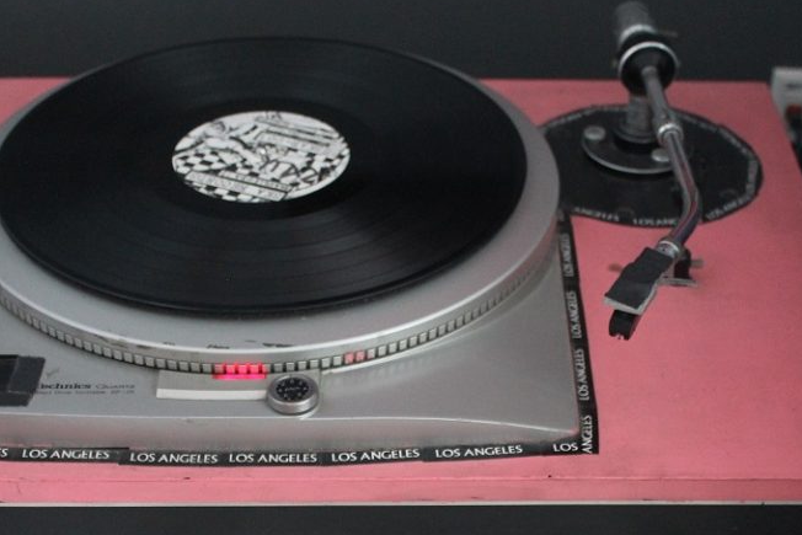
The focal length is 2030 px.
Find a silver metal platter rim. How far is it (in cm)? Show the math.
Location: (267, 335)
Edges: (0, 299), (544, 263)
Size in pixels = sqrt((544 - 0)^2 + (299 - 263)^2) = 545 px
True size: about 28.1 cm
Distance = focal length * true size / size in pixels = 2030 * 28.1 / 545 = 104.7 cm
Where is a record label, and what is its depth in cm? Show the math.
Location: (261, 156)
Edges: (174, 160), (348, 153)
Size in pixels = sqrt((348 - 174)^2 + (160 - 153)^2) = 174 px
True size: about 9.8 cm
Distance = focal length * true size / size in pixels = 2030 * 9.8 / 174 = 114.3 cm
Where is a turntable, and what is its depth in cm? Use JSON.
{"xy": [375, 320], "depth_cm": 103.9}
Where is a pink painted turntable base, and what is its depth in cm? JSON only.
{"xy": [661, 389], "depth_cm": 106.4}
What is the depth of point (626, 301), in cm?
101.1
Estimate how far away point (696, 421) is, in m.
1.046
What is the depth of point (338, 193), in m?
1.108
